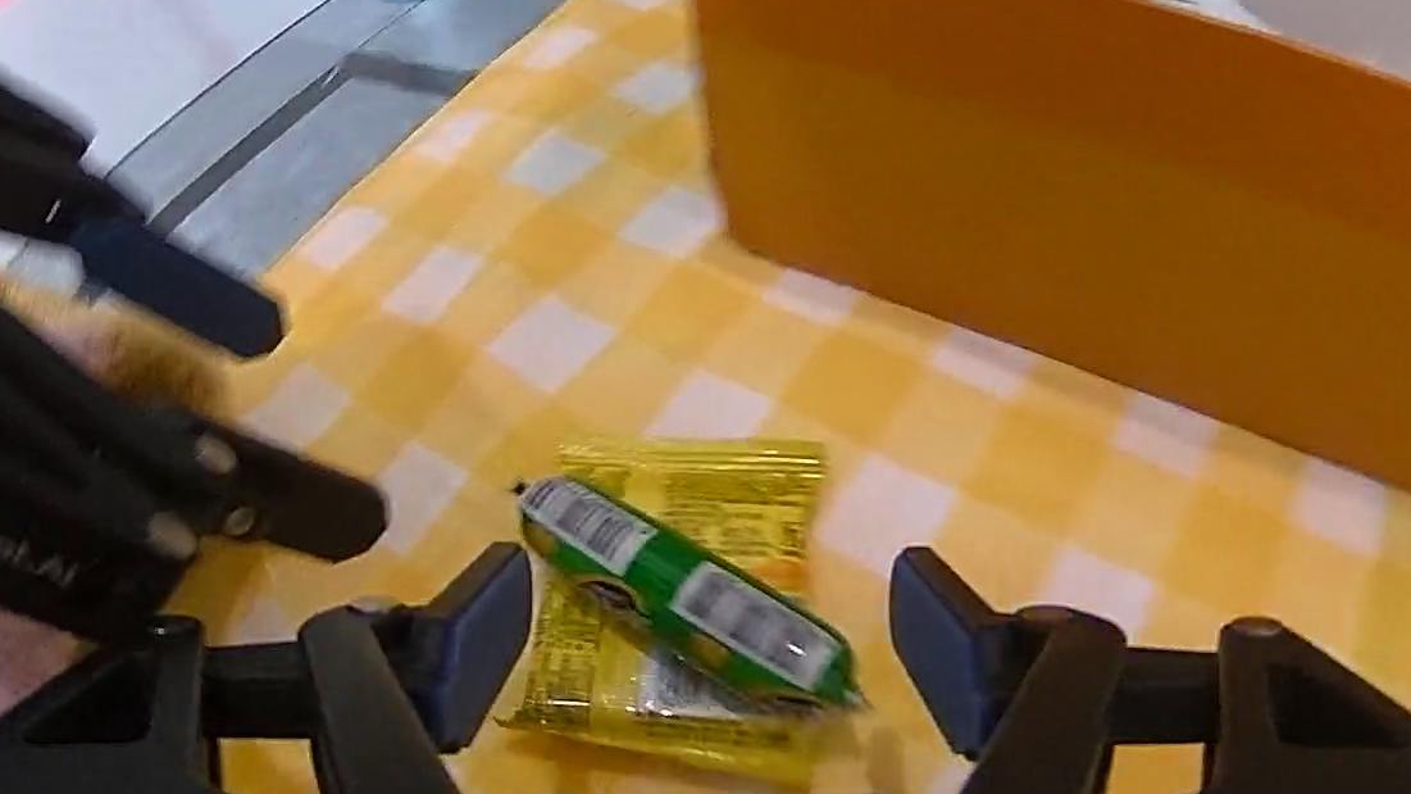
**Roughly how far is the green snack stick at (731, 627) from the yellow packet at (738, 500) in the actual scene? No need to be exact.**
Measured in 3D, the distance from the green snack stick at (731, 627) to the yellow packet at (738, 500) is 5cm.

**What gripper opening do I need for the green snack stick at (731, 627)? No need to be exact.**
The real-world width of the green snack stick at (731, 627) is close to 2cm.

